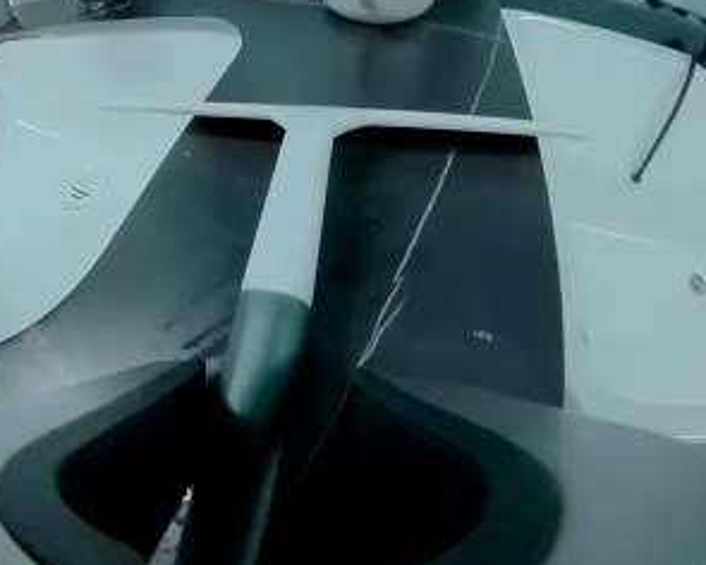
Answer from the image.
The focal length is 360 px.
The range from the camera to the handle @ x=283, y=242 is 4.4 inches.
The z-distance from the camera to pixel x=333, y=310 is 4.8 inches.
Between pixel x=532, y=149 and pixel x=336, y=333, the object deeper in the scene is pixel x=532, y=149.
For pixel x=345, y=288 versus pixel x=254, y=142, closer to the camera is pixel x=345, y=288.
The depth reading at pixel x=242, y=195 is 5.7 inches.
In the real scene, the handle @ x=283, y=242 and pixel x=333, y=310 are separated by 1.1 inches, point to point.
